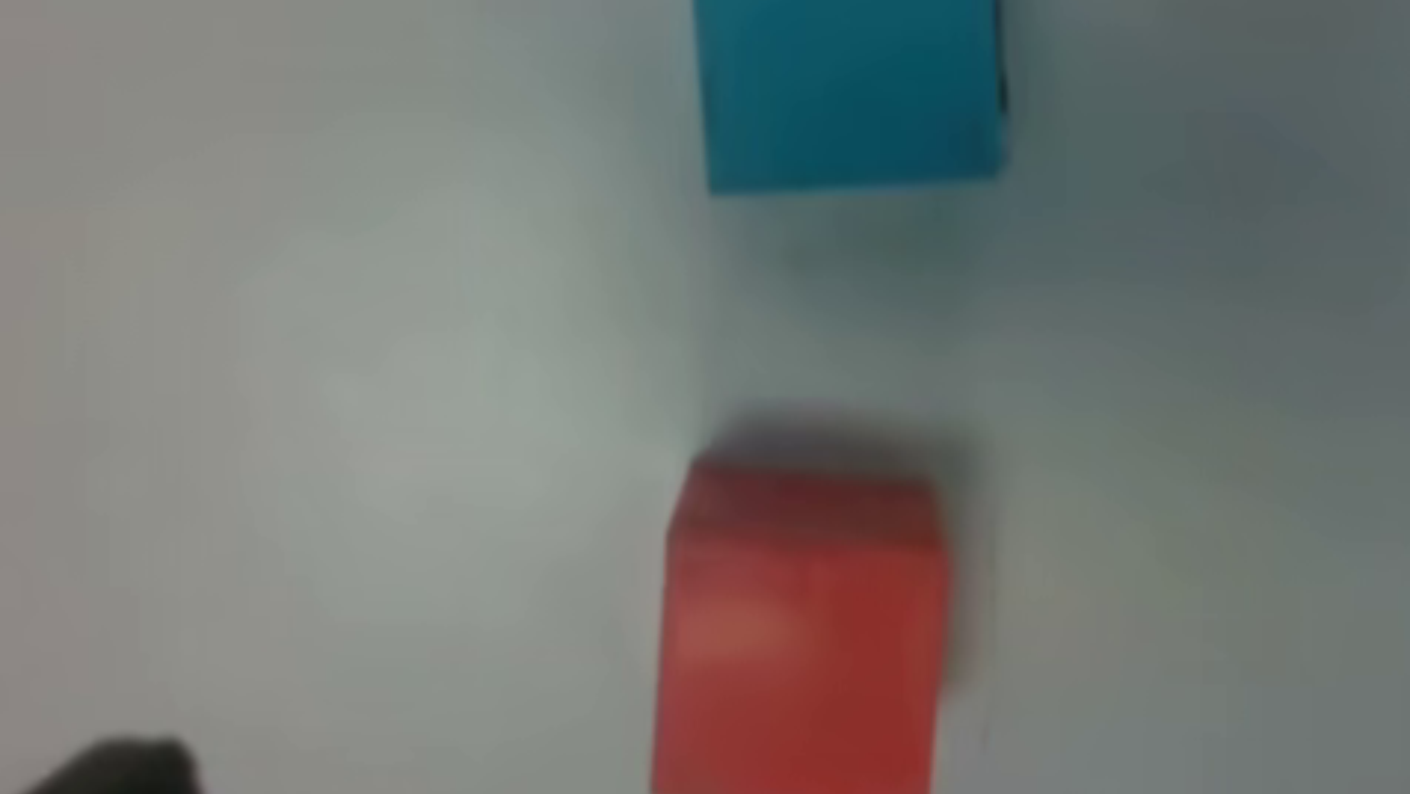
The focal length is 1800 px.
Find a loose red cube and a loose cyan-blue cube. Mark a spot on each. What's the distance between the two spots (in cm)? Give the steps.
Loose red cube: at (798, 641), depth ≈ 25.3 cm
Loose cyan-blue cube: at (848, 34), depth ≈ 23.9 cm
Difference across the image ≈ 8.3 cm
Depth difference = 25.3 − 23.9 = 1.4 cm
Straight-line distance = √(difference across the image² + depth difference²) = √(8.3² + 1.4²) = 8.4 cm
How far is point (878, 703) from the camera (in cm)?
25.6
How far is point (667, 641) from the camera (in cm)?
25.4
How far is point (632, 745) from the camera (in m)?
0.294
